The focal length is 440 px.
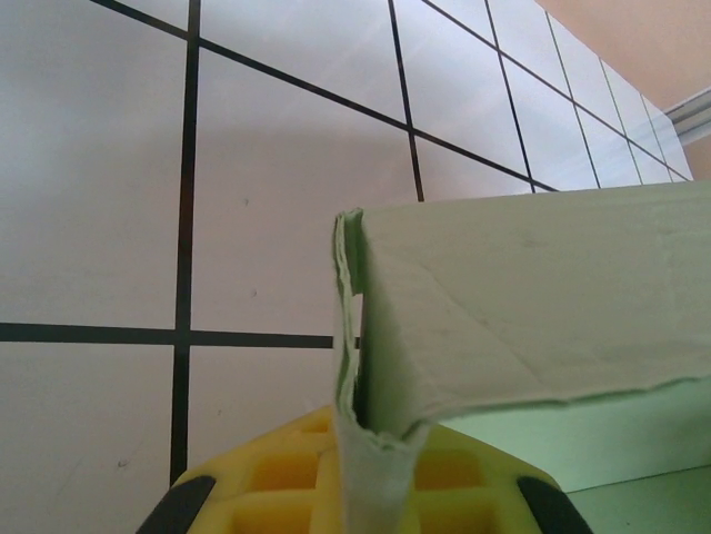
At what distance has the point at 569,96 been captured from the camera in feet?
1.150

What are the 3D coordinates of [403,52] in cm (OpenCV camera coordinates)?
(2.6, -11.0, 22.2)

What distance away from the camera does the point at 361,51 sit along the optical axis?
0.658 ft

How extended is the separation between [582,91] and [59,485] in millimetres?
432

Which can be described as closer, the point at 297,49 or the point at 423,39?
the point at 297,49

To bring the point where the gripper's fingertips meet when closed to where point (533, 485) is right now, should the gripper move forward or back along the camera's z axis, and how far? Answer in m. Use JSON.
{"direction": "back", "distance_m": 0.032}

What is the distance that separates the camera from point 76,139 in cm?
11.3

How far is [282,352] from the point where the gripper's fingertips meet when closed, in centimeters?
4.4

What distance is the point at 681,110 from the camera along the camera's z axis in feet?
1.901

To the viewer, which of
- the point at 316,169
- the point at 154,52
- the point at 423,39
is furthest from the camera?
the point at 423,39

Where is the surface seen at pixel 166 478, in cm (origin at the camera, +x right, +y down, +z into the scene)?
(-4.4, 4.9, 10.2)

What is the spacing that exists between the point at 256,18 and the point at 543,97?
23.3 cm

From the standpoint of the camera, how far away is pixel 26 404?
91 millimetres

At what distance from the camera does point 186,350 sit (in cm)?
11.4

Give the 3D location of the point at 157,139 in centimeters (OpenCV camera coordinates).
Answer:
(-5.7, -3.8, 12.7)

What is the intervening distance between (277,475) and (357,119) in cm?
14.8

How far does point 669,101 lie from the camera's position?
0.565m

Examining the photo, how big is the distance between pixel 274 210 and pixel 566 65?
1.124 feet

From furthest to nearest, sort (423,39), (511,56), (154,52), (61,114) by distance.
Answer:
(511,56), (423,39), (154,52), (61,114)

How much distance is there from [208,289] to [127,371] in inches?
1.16

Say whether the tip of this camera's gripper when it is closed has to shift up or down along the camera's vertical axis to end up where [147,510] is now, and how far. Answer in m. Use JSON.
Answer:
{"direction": "down", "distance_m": 0.020}

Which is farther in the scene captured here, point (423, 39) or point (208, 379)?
point (423, 39)

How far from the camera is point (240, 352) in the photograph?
0.402 ft

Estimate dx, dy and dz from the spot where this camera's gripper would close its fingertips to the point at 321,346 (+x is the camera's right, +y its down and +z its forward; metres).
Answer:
(-0.011, -0.010, 0.045)

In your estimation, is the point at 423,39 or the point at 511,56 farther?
the point at 511,56

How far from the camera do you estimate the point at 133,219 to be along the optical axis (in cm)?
11.6
